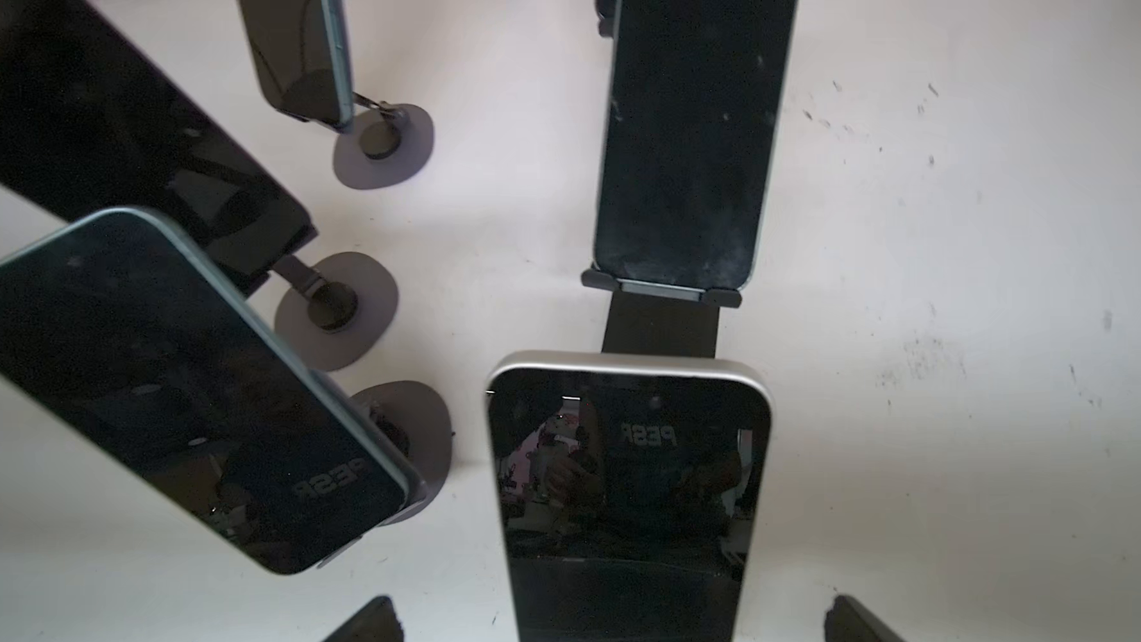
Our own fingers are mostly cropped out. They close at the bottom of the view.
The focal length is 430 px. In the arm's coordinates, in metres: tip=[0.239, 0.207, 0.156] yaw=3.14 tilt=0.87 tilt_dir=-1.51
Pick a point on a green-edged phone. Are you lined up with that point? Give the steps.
Green-edged phone: at (182, 399)
Going straight down, the gripper lands at: (619, 603)
Offset right in the image ≈ -0.166 m
Offset up in the image ≈ 0.067 m
Image right, in the arm's axes = (cos(yaw), sin(yaw)) = (cos(3.14), sin(3.14)) = (-1.000, 0.002)
Image up, in the arm's axes = (-sin(yaw), cos(yaw)) = (-0.002, -1.000)
Move = offset right · image right + offset up · image up = -0.166 · (-1.000, 0.002) + 0.067 · (-0.002, -1.000) = (0.166, -0.067) m
Target = tip + move = (0.239, 0.207) + (0.166, -0.067) = (0.405, 0.140) m
Length of the move = √(0.166² + (-0.067)²) = 0.179 m
Lined up (within 0.02 m)? 0.179 ≥ 0.02, so no
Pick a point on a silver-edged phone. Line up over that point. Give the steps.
Silver-edged phone: at (628, 533)
Going straight down, the gripper lands at: (619, 603)
Offset right in the image ≈ 0.004 m
Offset up in the image ≈ 0.018 m
Image right, in the arm's axes = (cos(yaw), sin(yaw)) = (cos(3.14), sin(3.14)) = (-1.000, 0.002)
Image up, in the arm's axes = (-sin(yaw), cos(yaw)) = (-0.002, -1.000)
Move = offset right · image right + offset up · image up = 0.004 · (-1.000, 0.002) + 0.018 · (-0.002, -1.000) = (-0.004, -0.018) m
Target = tip + move = (0.239, 0.207) + (-0.004, -0.018) = (0.235, 0.189) m
Length of the move = √((-0.004)² + (-0.018)²) = 0.018 m
Lined up to begin with (within 0.02 m)? 0.018 < 0.02, so yes
